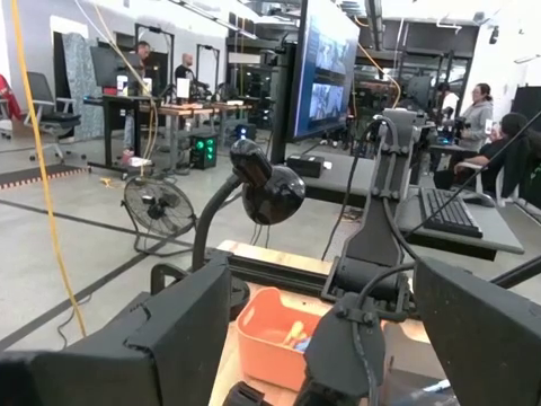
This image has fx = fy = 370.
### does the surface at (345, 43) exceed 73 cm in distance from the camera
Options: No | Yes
Yes

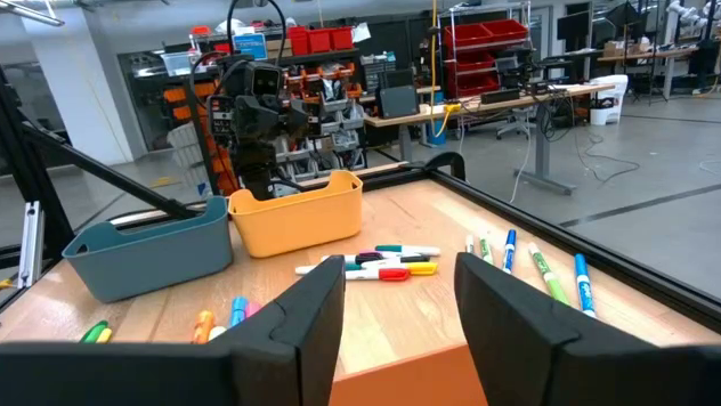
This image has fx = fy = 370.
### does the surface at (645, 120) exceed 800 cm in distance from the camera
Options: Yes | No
No

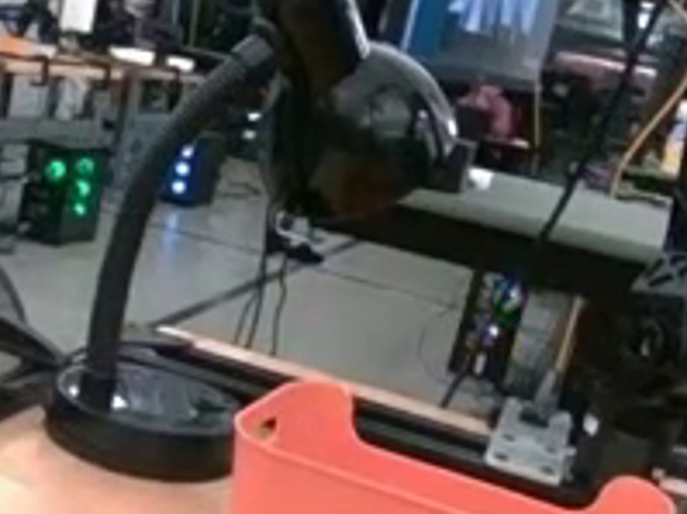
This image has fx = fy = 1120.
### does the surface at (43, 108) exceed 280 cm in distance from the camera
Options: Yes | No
Yes

